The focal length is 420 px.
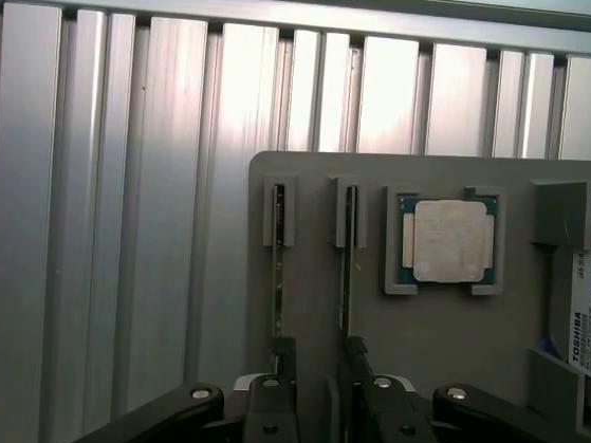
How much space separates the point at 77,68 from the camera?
0.226 m

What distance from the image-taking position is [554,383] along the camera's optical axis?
217 mm

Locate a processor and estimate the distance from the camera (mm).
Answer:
(446, 240), 219 mm

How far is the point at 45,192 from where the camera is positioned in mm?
227

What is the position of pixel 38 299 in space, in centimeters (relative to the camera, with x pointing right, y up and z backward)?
(-14.3, -4.4, -22.9)

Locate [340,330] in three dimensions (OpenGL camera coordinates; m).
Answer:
(0.024, -0.059, -0.225)

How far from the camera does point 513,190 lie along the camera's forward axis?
0.234 m

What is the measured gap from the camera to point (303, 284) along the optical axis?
0.750ft

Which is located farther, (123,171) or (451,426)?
(123,171)

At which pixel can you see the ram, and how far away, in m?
(348,255), 0.206 m

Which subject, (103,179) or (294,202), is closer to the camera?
(294,202)

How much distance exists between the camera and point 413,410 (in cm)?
9.3

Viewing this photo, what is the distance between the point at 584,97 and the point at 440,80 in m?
0.086

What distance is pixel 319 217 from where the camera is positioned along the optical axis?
0.228m

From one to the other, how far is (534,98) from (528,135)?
0.022 metres

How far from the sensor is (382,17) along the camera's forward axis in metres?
0.235

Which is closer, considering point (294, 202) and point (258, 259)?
point (294, 202)

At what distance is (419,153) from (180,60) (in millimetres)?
144

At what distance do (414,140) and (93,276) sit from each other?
197mm
